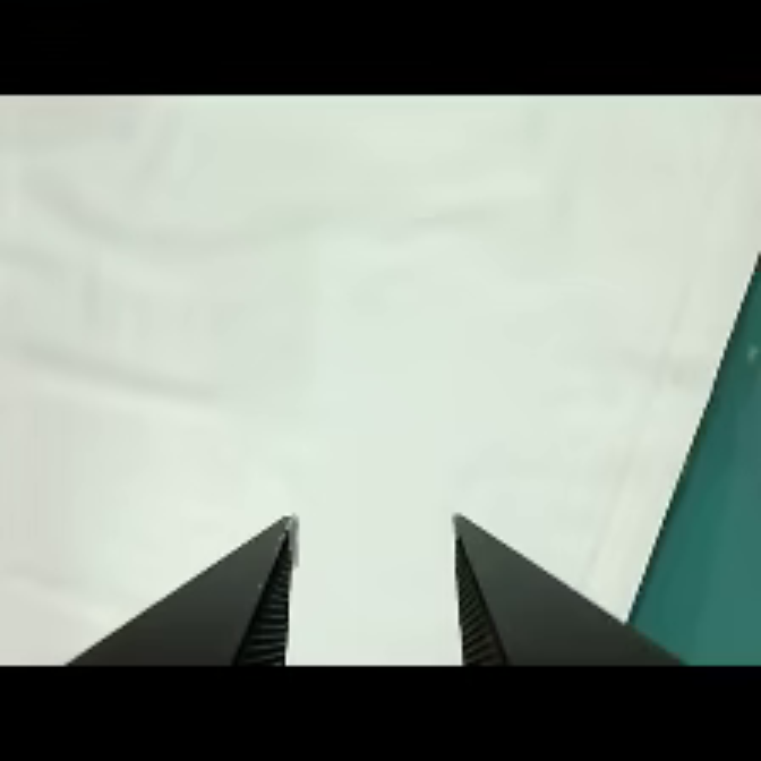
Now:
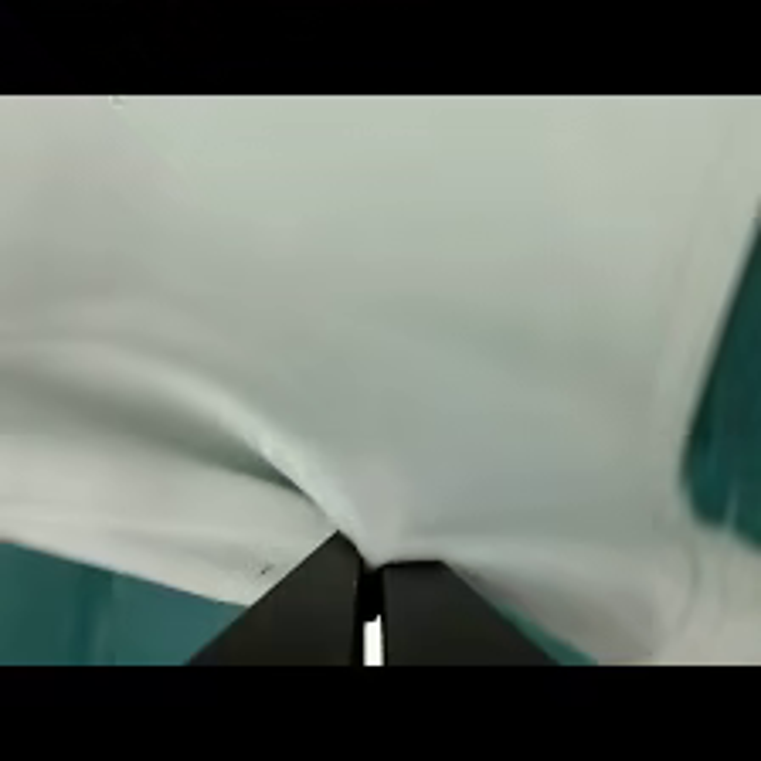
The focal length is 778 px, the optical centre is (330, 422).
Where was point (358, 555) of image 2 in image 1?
on the gripper
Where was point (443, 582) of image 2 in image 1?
on the gripper
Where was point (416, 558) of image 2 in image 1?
on the gripper
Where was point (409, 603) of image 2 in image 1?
on the gripper
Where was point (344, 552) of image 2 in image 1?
on the gripper
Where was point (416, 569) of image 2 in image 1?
on the gripper
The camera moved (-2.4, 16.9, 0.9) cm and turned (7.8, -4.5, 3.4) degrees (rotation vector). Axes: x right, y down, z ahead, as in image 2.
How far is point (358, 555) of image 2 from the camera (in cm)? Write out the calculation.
Same point in image 1: it moves with the camera, so can't triangulate
Estimated depth ≈ 14.4 cm
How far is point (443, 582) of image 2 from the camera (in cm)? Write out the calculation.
Same point in image 1: it moves with the camera, so can't triangulate
Estimated depth ≈ 13.0 cm
